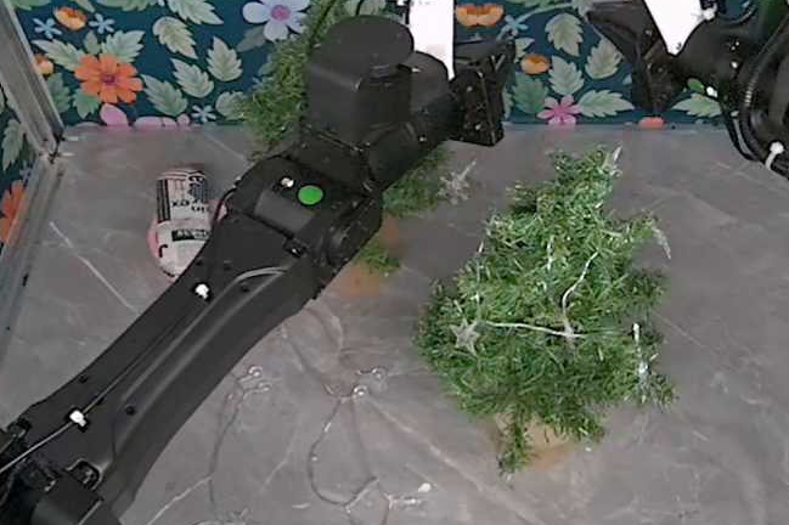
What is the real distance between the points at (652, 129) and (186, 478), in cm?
74.7
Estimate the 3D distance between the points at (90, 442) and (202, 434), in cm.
51.7
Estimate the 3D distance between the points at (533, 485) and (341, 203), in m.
0.483
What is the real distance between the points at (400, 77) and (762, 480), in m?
0.626
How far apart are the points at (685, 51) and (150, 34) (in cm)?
72.7
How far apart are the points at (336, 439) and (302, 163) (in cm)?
44.1
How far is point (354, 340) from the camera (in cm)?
102.5
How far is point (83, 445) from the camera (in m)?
0.452
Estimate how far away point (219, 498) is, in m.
0.912
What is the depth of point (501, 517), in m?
0.895
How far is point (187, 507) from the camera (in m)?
0.902
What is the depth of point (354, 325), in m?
1.035
